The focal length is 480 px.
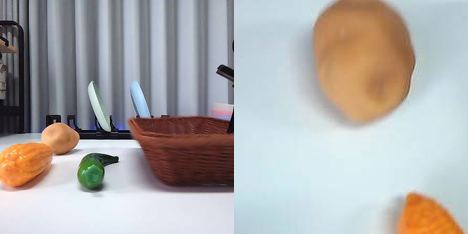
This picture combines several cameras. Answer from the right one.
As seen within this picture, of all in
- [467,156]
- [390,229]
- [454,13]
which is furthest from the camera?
[454,13]

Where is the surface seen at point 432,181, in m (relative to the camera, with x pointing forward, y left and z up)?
(0.326, -0.056, -0.044)

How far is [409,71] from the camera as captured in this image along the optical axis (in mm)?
315

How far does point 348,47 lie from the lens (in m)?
0.29

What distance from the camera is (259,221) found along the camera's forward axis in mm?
286

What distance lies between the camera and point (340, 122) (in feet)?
1.10

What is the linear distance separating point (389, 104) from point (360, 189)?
0.06m

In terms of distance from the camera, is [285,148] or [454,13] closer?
[285,148]

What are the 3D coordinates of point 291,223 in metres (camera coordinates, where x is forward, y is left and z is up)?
(0.289, 0.035, -0.064)

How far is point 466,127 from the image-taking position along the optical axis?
14.08 inches

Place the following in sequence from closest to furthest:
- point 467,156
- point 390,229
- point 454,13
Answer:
point 390,229 → point 467,156 → point 454,13

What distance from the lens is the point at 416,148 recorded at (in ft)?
1.11

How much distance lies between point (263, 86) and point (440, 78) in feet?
0.44

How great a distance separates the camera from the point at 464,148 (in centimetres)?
34.7

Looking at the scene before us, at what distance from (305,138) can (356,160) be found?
0.117 ft

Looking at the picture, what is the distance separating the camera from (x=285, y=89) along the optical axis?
0.34 m

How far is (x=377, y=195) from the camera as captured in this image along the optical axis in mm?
311

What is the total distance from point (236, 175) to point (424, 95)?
0.15 meters

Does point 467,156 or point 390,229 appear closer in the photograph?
point 390,229

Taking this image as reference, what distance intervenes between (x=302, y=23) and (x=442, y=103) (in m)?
0.12

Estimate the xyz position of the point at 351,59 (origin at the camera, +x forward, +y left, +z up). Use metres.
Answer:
(0.292, -0.001, 0.034)

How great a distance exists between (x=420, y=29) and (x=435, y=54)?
26 millimetres

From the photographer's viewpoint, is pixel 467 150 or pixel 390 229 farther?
pixel 467 150
